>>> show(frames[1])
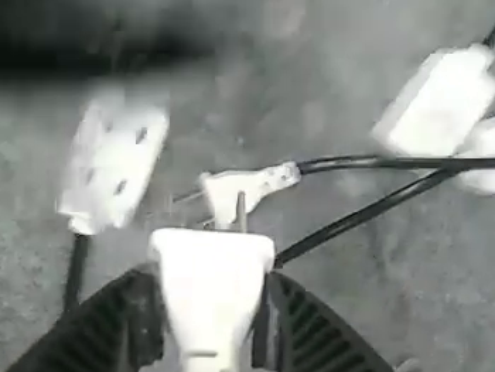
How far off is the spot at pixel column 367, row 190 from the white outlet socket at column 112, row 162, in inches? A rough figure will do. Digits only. 4
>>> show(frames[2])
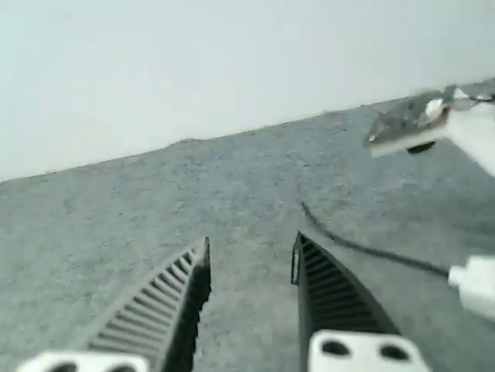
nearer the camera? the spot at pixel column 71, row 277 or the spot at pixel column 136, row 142 spot at pixel column 71, row 277
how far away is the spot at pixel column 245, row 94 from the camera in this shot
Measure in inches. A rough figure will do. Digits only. 17
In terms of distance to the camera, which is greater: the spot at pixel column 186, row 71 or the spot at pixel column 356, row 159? spot at pixel column 186, row 71
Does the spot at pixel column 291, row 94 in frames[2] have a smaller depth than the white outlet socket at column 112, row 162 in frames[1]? nope
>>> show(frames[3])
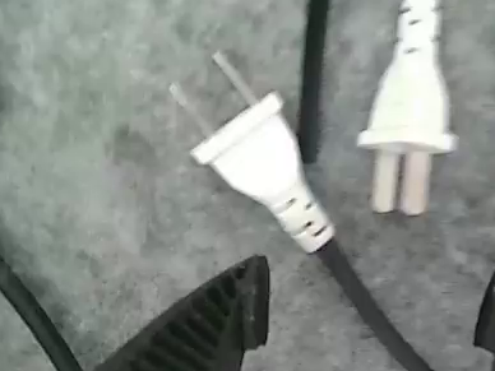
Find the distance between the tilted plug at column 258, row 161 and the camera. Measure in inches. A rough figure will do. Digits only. 5
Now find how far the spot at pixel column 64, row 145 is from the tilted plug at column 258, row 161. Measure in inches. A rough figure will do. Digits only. 2
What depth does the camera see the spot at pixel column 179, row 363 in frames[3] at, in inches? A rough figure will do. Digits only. 4
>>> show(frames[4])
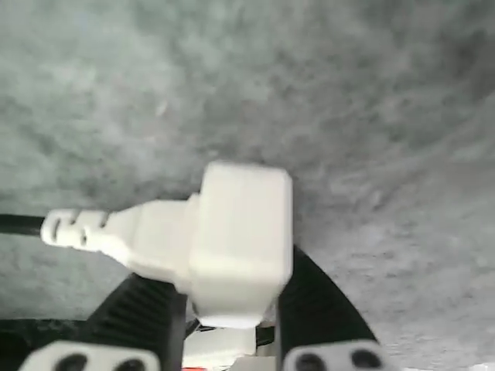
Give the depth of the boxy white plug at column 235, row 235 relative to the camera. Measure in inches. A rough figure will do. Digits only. 3
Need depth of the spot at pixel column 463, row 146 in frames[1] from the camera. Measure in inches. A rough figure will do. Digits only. 11
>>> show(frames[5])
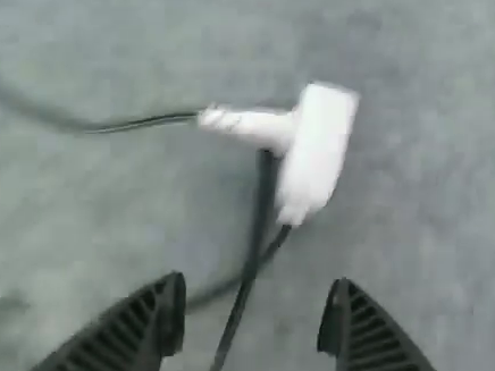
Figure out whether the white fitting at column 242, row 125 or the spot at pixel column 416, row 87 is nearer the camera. white fitting at column 242, row 125
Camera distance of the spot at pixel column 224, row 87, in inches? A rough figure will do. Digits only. 9
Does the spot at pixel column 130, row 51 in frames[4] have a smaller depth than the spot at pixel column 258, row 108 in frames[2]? yep
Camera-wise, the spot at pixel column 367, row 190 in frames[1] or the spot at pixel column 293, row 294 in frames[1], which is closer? spot at pixel column 293, row 294 in frames[1]
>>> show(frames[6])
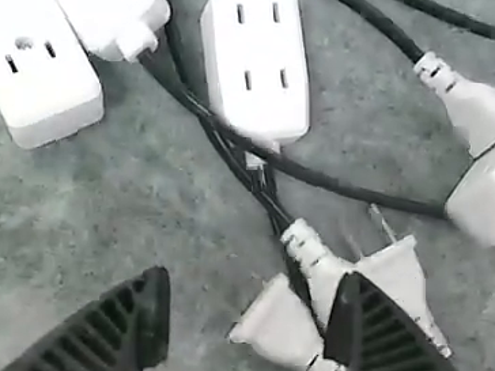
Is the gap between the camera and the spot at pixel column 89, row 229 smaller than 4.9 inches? nope
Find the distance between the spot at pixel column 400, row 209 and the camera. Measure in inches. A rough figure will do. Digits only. 8
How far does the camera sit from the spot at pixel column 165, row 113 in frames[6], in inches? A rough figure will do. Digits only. 8
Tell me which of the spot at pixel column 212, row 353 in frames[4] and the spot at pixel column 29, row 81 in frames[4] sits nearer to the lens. spot at pixel column 29, row 81 in frames[4]
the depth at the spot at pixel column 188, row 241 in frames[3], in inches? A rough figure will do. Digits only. 6
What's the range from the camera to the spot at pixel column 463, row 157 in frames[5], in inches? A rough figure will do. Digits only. 10
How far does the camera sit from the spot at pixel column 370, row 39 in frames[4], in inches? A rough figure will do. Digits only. 3
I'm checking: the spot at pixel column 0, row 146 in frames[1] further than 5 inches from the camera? yep
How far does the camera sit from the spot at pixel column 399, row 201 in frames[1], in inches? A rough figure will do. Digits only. 11
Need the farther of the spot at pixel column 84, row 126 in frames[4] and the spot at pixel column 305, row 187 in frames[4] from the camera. spot at pixel column 305, row 187 in frames[4]
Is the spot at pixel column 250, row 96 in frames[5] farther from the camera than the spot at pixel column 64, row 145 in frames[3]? yep
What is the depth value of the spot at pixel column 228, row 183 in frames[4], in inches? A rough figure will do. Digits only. 3
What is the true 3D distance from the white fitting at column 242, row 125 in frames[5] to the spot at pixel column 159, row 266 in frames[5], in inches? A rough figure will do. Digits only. 3
